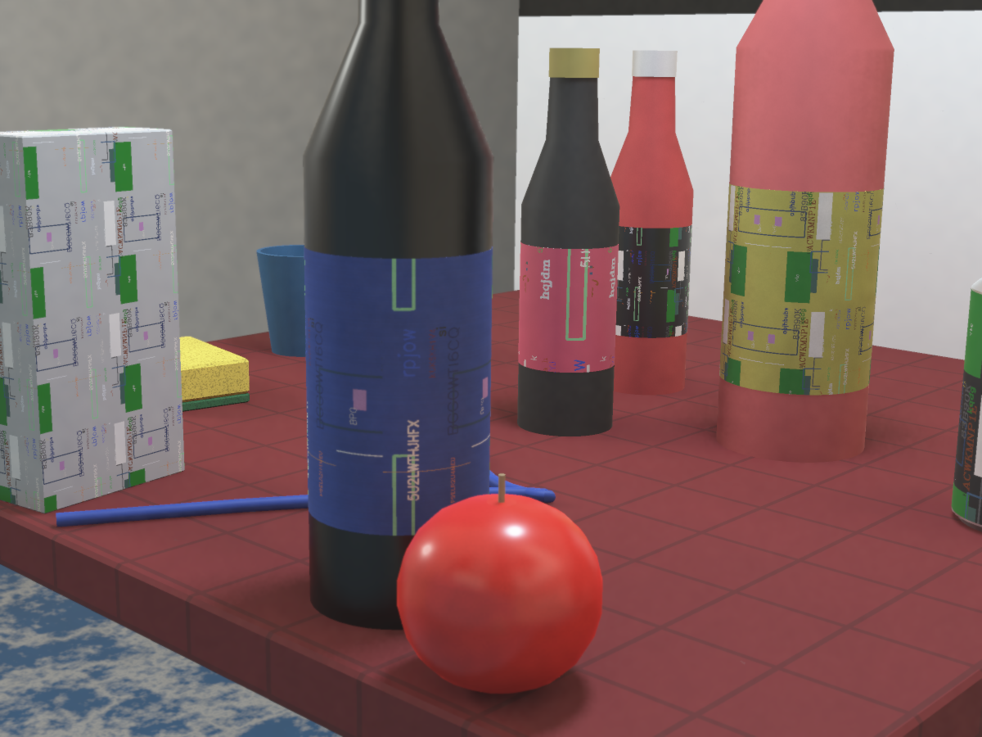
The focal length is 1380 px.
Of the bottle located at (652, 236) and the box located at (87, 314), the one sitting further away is the bottle.
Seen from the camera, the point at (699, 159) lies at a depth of 1217 millimeters.
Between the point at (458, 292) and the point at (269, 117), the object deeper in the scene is the point at (269, 117).
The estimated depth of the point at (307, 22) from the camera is 4013 millimeters.
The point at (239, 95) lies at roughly 3875 millimeters from the camera.
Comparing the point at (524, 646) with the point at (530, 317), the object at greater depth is the point at (530, 317).
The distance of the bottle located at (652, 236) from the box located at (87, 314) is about 394 millimeters.
